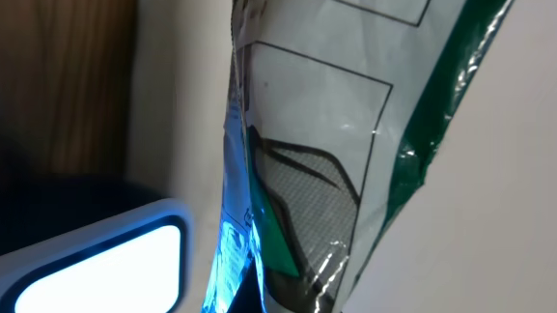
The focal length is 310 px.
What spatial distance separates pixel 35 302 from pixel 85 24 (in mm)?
152

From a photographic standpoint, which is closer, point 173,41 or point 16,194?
point 16,194

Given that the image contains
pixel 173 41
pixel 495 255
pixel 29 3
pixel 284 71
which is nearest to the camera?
pixel 284 71

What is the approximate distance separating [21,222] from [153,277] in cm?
6.6

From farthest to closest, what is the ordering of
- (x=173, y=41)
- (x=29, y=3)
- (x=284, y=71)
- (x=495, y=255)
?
(x=173, y=41) → (x=495, y=255) → (x=29, y=3) → (x=284, y=71)

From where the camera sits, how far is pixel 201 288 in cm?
22.8

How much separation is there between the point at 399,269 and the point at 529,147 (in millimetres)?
99

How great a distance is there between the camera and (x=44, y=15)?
0.161 m

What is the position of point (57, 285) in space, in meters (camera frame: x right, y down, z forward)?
(-0.089, 0.052, 0.122)

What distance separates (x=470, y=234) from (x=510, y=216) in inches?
0.87

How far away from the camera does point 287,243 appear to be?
72 mm

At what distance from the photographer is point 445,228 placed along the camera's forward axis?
0.602 ft

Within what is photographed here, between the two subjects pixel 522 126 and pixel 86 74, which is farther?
pixel 86 74

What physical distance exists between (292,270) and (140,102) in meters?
0.194

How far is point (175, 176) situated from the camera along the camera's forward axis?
0.224 metres

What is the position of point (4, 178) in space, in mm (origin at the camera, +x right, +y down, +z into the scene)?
(-144, 11, 160)

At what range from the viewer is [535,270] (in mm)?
174

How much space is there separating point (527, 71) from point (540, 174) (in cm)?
5.4

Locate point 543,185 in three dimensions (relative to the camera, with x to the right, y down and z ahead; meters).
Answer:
(0.141, 0.016, 0.167)

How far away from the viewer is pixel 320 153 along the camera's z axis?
7.4 centimetres

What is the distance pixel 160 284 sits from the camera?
0.170m

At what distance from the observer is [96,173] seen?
0.218 metres

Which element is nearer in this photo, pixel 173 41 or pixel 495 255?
pixel 495 255
